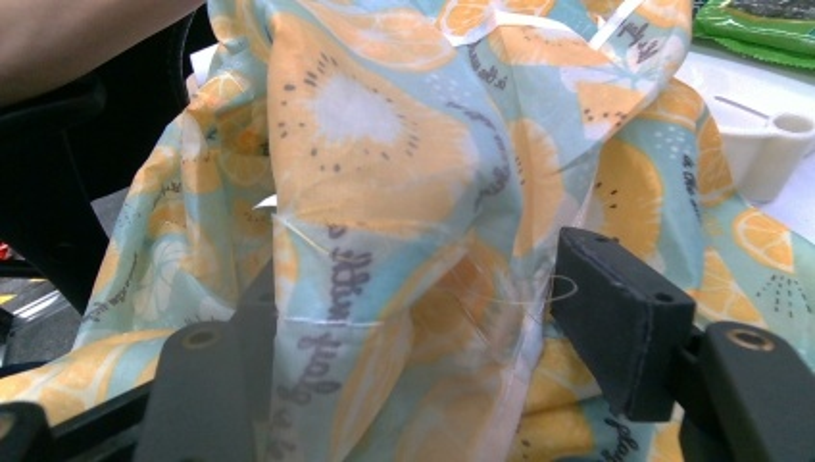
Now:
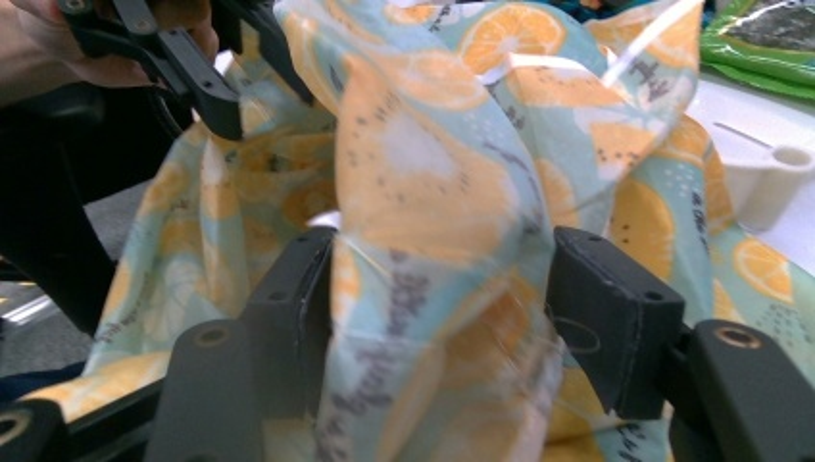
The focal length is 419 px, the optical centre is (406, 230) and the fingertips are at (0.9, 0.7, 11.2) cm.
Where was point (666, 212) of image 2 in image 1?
[654, 175]
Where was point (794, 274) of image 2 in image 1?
[796, 244]
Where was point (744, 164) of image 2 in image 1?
[744, 133]
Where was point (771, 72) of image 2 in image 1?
[774, 43]
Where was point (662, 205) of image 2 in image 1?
[650, 167]
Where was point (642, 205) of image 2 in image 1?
[631, 168]
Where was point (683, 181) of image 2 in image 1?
[673, 144]
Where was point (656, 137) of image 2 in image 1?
[645, 97]
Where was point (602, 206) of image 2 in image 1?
[587, 168]
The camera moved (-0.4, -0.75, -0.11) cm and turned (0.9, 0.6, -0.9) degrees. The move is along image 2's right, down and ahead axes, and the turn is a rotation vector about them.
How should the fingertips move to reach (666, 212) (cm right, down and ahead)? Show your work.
In image 1: (654, 175)
Lens distortion: small
Without the rotation = (654, 175) rotated by (-0.9, -0.6, 0.9) degrees = (648, 186)
Parallax in y = 186 - 212 = -26 px
Pixels from centre = 186 - 230 = -44 px
Depth = (focal length * move down - pixels from centre * move ahead) / parallax = (419 * (-0.75) - (-44) * (-0.11)) / (-26) = (-314.25 - 4.84) / (-26) = -319.09 / (-26) = 12.3 cm
Right of the camera = (x - centre x) * depth / focal length = (666 - 406) * 12.3 / 419 = 7.6 cm
Down from the camera = (y - centre y) * depth / focal length = (212 - 230) * 12.3 / 419 = -0.5 cm
Offset = (right, down, depth) - fingertips = (7.6, -0.5, 12.3) - (0.9, 0.7, 11.2) = (6.7, -1.2, 1.1) cm
Between the fingers? no
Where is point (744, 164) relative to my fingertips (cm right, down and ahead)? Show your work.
In image 1: (744, 133)
Lens distortion: small
Without the rotation = (744, 133) rotated by (-0.9, -0.6, 0.9) degrees = (737, 146)
Parallax in y = 146 - 164 = -18 px
Pixels from centre = 146 - 230 = -84 px
Depth = (focal length * move down - pixels from centre * move ahead) / parallax = (419 * (-0.75) - (-84) * (-0.11)) / (-18) = (-314.25 - 9.24) / (-18) = -323.49 / (-18) = 18.0 cm
Right of the camera ≈ 14.7 cm
Down from the camera ≈ -2.8 cm
Offset = (right, down, depth) - fingertips = (14.7, -2.8, 18.0) - (0.9, 0.7, 11.2) = (13.8, -3.5, 6.8) cm
Between the fingers? no
